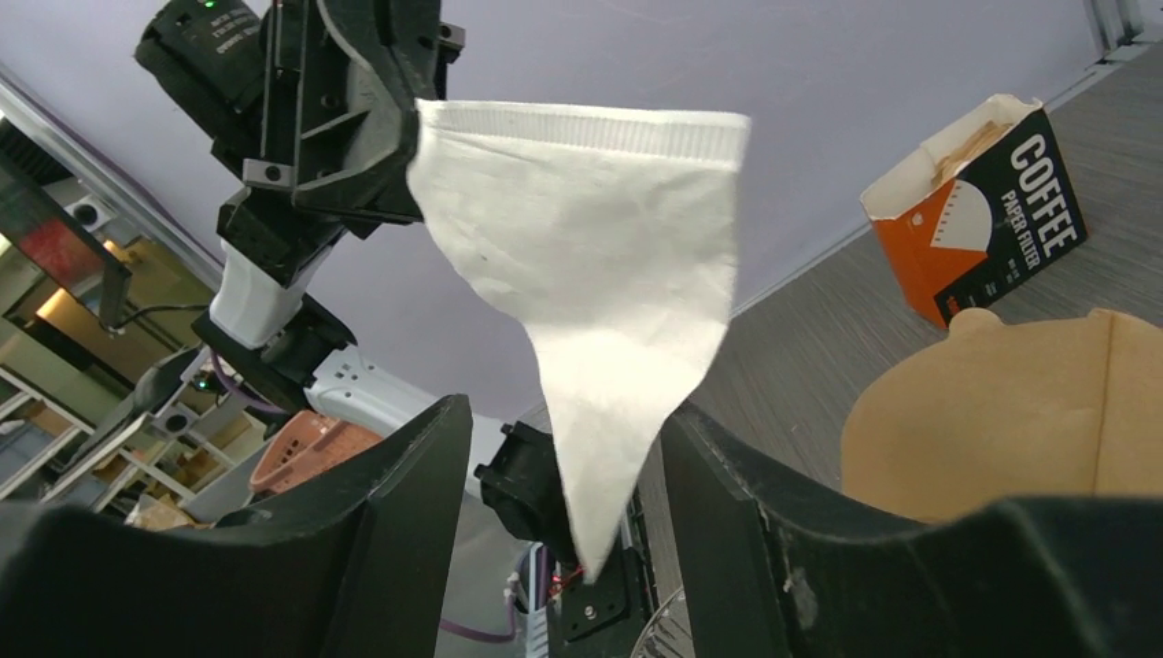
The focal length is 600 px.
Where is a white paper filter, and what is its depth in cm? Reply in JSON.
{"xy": [575, 198], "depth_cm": 14.4}
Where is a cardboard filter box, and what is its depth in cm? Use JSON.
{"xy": [971, 209], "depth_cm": 45.4}
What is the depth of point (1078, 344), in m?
0.199
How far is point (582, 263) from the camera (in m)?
0.154
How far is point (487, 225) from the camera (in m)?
0.162
